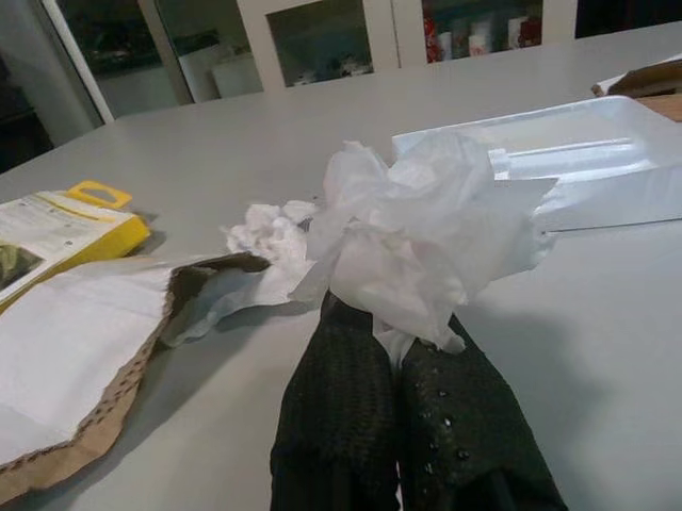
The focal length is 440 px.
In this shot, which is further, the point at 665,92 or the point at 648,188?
the point at 665,92

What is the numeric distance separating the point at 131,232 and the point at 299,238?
0.472 feet

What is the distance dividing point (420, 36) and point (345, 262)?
0.983 metres

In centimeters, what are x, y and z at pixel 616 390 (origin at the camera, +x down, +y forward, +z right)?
(4.1, 13.2, 8.3)

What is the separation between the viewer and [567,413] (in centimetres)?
12.9

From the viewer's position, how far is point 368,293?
0.073m

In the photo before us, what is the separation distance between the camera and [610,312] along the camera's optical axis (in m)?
0.158

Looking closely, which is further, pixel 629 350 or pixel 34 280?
pixel 34 280

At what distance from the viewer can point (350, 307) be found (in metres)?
0.075

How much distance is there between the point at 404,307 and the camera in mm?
70

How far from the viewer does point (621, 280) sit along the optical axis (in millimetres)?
172

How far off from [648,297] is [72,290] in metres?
0.236

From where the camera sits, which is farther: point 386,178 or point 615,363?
point 615,363

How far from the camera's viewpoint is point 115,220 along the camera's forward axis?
29.0 cm

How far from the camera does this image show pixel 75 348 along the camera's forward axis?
17.0 cm

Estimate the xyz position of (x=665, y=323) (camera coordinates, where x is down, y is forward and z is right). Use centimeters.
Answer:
(2.3, 14.9, 11.1)

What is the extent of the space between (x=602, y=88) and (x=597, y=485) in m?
0.290
